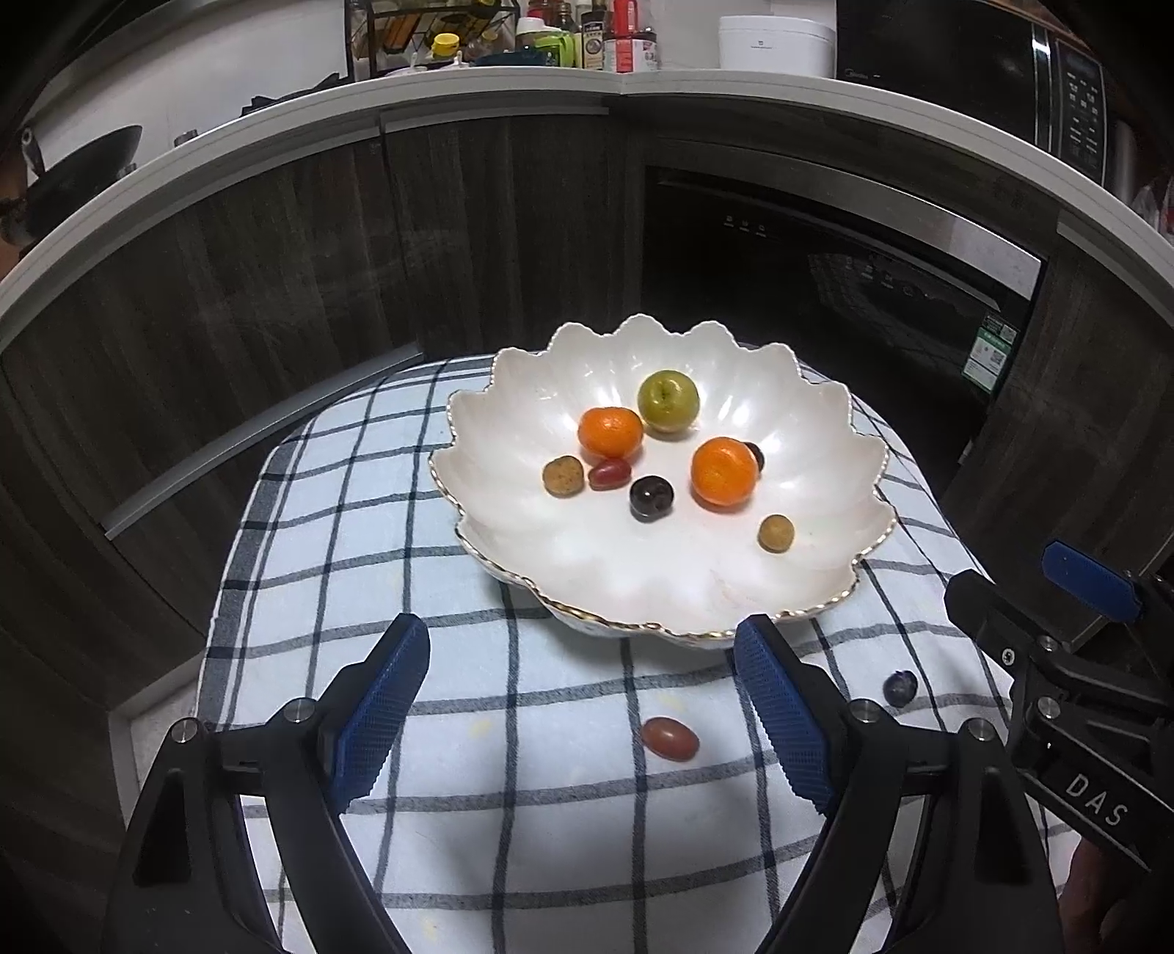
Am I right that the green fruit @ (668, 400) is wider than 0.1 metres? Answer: no
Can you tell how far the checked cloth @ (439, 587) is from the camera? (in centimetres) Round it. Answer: 27 centimetres
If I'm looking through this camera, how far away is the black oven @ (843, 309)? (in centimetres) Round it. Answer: 47 centimetres
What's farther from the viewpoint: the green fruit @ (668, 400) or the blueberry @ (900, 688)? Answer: the green fruit
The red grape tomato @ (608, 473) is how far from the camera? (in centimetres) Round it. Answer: 30 centimetres
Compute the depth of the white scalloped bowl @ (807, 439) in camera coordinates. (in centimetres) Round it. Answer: 31 centimetres
